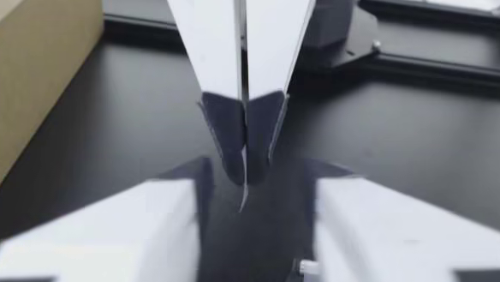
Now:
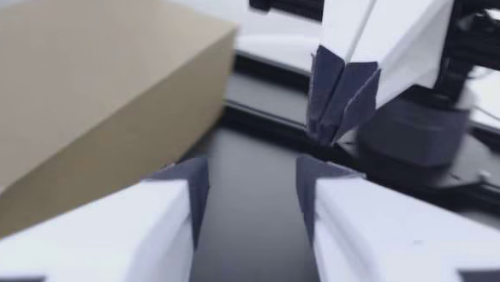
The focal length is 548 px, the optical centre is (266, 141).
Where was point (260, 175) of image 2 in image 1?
[158, 86]
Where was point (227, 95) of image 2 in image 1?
[105, 9]
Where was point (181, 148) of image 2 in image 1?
[67, 75]
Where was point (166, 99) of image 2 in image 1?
[36, 25]
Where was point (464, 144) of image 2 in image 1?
[354, 17]
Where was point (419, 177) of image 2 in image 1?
[315, 58]
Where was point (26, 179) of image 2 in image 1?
out of view
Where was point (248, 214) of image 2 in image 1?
[153, 129]
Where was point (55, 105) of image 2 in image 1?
out of view
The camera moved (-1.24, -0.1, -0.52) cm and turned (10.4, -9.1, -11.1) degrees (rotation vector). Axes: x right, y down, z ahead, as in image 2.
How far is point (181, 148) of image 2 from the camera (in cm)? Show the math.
Match in image 1: (67, 75)
Lens distortion: small
Corrected for the turn = (67, 75) rotated by (-10.4, 9.1, 11.1) degrees = (168, 148)
Shift in x = 168 - 181 = -13 px
Pixels from centre = 168 - 266 = -98 px
Depth = (focal length · move right - pixels from centre · move ahead) / shift = (548 · (-1.24) - (-98) · (-0.52)) / (-13) = (-679.52 - 50.96) / (-13) = -730.48 / (-13) = 56.2 cm
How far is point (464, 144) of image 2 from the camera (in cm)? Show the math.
Match in image 1: (354, 17)
Lens distortion: small
Corrected for the turn = (354, 17) rotated by (-10.4, 9.1, 11.1) degrees = (457, 143)
Shift in x = 457 - 464 = -7 px, too small to triangulate
Estimated depth ≈ 66.9 cm
